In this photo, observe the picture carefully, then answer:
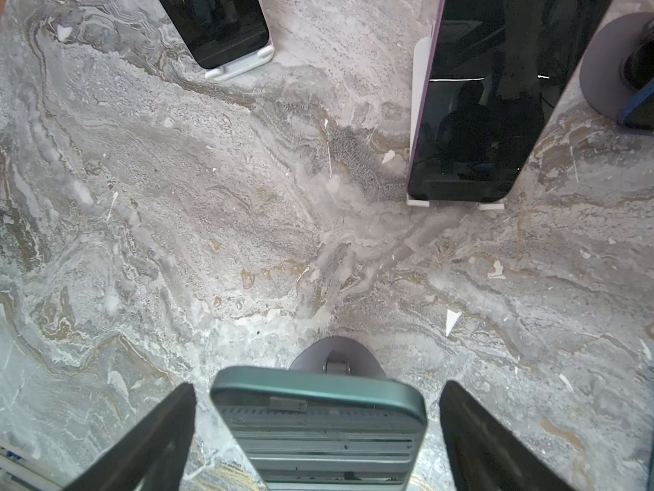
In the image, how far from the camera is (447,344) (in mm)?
214

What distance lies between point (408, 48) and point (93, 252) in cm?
34.7

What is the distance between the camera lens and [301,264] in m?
0.235

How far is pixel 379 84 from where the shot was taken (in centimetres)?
23.9

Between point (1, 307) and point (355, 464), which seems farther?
point (1, 307)

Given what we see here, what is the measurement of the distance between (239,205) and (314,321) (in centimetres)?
11.8

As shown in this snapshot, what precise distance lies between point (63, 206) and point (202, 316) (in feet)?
0.629

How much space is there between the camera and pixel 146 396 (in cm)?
24.4

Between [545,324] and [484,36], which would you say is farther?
[545,324]

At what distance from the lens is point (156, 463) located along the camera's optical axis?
0.071m

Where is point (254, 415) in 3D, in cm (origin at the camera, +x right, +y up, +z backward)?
(-2.5, -5.4, -9.3)

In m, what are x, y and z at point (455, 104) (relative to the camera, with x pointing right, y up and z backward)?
(0.073, 0.076, -0.159)

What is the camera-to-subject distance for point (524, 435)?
0.202m

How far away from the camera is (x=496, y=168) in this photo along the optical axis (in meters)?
0.185

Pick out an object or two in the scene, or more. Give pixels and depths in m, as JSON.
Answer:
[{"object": "round grey phone stand", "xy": [337, 354], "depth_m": 0.224}]

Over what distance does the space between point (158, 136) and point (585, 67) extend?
371 mm

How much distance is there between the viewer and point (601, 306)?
0.666 feet

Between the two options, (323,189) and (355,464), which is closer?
(355,464)
